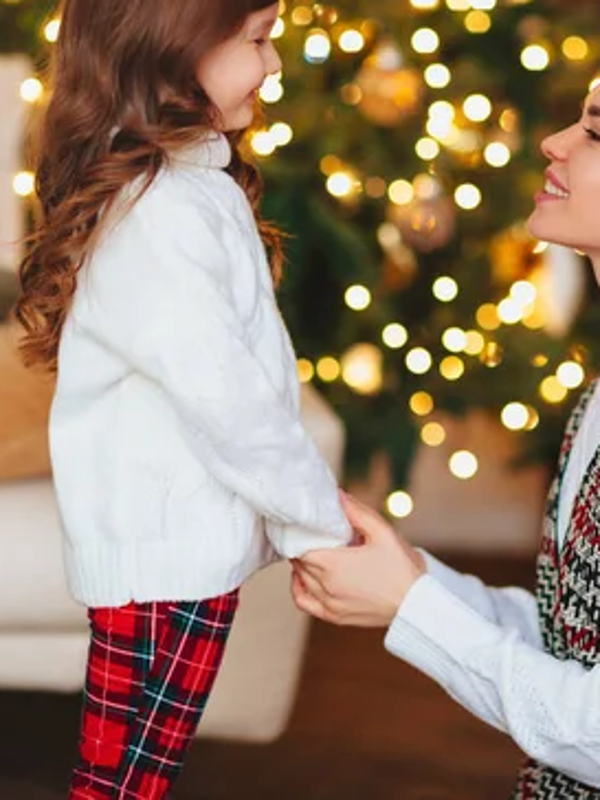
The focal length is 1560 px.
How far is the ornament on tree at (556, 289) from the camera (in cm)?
346.3
